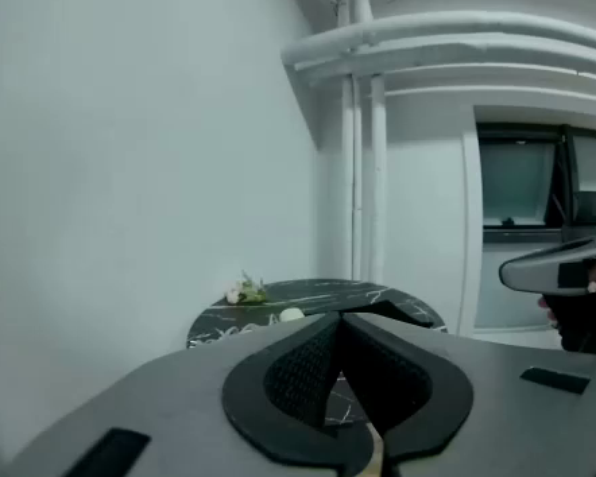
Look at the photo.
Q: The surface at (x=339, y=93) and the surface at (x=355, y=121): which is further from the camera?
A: the surface at (x=339, y=93)
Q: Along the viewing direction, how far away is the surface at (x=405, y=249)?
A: 116.5 centimeters
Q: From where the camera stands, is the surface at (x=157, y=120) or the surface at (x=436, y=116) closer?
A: the surface at (x=157, y=120)
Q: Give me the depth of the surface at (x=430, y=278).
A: 110.9 centimeters
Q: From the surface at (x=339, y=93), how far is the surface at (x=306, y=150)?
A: 54.5 centimeters
